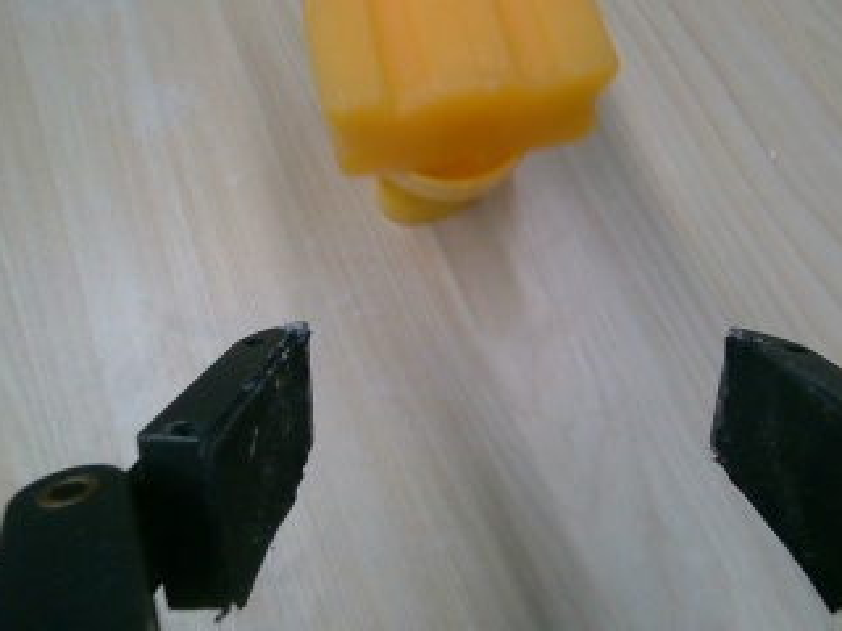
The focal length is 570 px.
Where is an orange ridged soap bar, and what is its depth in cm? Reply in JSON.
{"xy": [459, 82], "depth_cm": 13.1}
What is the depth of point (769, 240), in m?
0.216
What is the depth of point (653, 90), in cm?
23.9
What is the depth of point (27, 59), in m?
0.236
